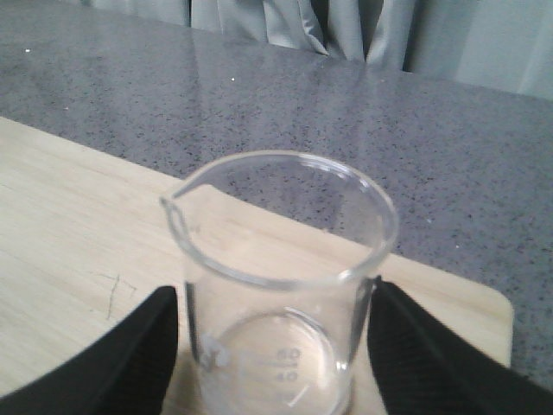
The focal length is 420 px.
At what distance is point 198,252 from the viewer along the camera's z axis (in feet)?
0.348

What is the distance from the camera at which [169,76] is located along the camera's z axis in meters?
0.394

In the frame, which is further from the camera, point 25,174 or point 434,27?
point 434,27

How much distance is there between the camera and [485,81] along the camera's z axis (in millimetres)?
432

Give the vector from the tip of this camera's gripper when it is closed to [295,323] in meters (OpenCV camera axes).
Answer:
(0.004, 0.007, 0.012)

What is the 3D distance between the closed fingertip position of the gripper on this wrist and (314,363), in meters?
0.019

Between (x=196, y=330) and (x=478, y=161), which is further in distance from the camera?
(x=478, y=161)

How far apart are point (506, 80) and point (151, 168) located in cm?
35.4

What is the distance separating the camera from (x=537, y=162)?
0.286 meters

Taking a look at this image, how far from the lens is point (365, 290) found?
0.426 ft

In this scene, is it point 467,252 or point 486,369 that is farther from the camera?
point 467,252

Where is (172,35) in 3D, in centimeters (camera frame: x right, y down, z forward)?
(-13.0, -19.9, 51.9)

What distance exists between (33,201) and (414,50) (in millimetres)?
399

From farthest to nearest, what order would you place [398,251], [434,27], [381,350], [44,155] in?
[434,27], [44,155], [398,251], [381,350]

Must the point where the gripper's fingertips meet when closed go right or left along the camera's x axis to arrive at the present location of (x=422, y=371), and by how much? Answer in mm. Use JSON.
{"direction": "right", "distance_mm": 27}

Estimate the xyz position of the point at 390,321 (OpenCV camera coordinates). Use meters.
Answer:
(0.026, 0.028, 0.098)

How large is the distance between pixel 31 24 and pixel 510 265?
1.917 ft

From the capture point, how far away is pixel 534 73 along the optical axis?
39.5 centimetres

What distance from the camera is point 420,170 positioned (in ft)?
0.881

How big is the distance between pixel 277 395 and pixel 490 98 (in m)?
0.366

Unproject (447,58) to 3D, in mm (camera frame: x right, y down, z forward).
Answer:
(175, -146, 446)

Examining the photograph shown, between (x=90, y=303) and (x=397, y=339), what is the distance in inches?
3.98

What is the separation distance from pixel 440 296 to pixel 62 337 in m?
0.126

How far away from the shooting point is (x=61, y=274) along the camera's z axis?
15.2 centimetres

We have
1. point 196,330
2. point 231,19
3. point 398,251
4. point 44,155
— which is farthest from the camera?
point 231,19

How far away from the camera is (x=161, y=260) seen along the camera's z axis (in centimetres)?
16.1

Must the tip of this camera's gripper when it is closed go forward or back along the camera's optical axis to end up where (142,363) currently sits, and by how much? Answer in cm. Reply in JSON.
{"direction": "back", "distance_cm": 3.4}
